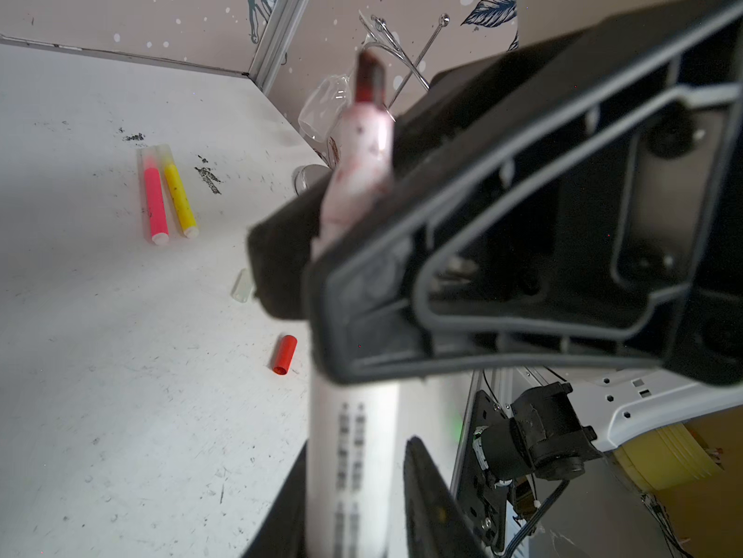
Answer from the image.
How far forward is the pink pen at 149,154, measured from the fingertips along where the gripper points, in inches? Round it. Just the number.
13
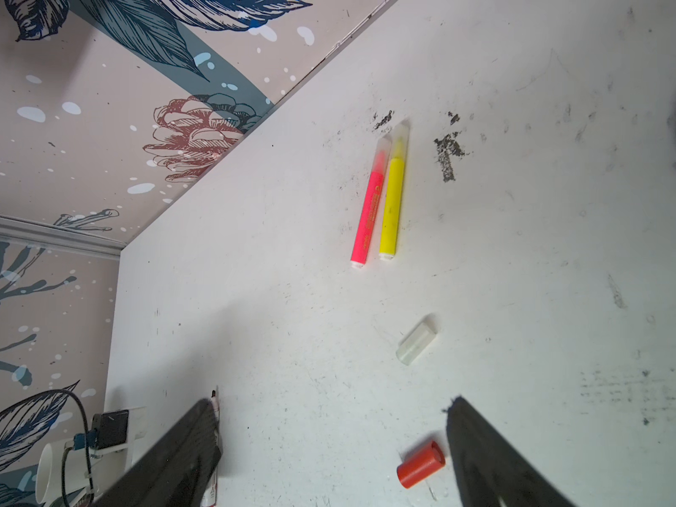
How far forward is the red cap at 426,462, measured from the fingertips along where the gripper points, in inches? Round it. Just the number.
3
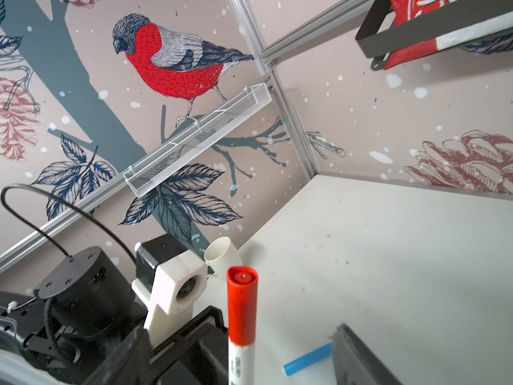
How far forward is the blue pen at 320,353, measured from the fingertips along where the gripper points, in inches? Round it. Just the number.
8
